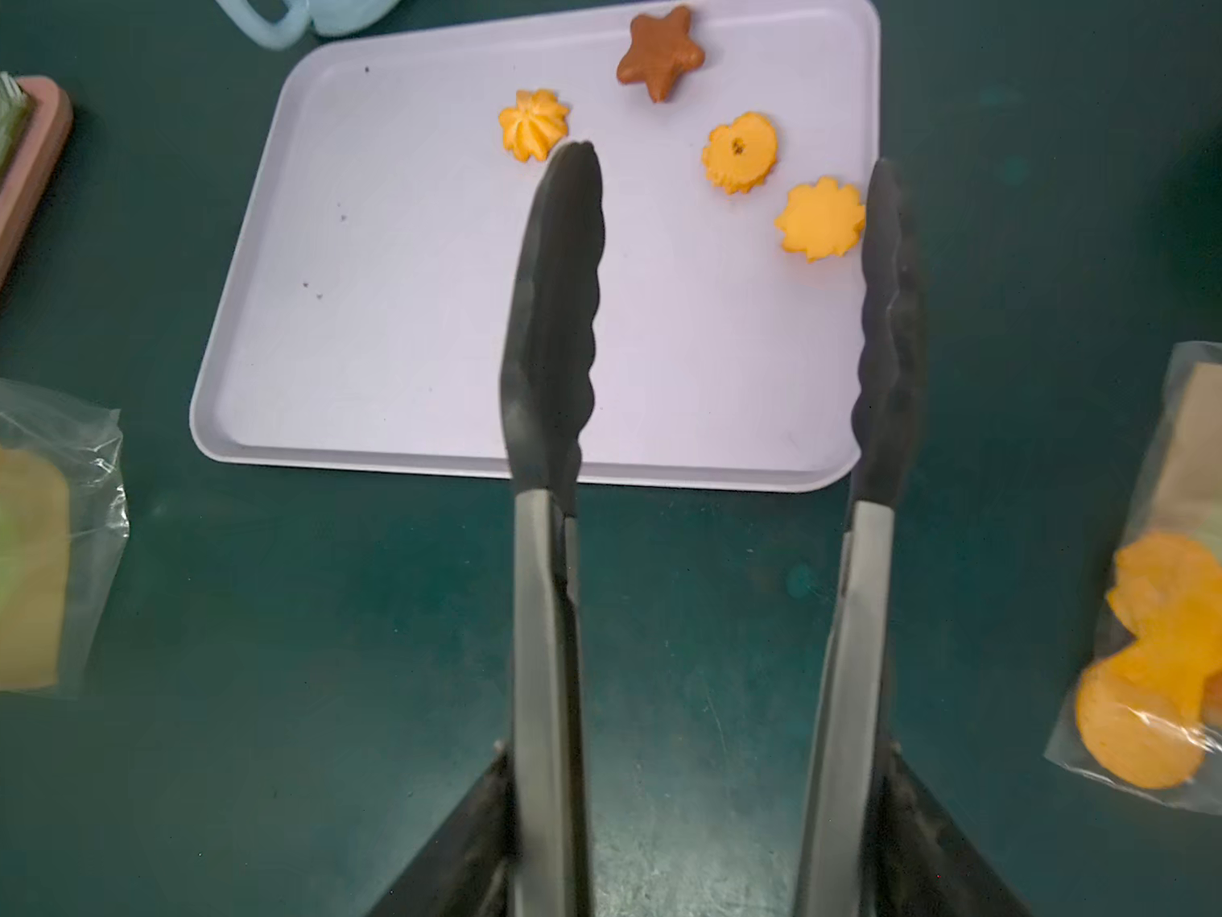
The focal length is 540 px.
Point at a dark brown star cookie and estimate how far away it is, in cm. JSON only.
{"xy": [662, 55], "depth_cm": 30.9}
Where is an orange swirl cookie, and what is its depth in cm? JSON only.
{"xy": [743, 142], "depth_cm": 29.5}
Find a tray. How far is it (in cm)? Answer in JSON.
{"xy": [351, 360], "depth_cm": 32.1}
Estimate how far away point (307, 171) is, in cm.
36.6
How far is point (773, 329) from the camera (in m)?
0.276
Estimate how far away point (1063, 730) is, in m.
0.215
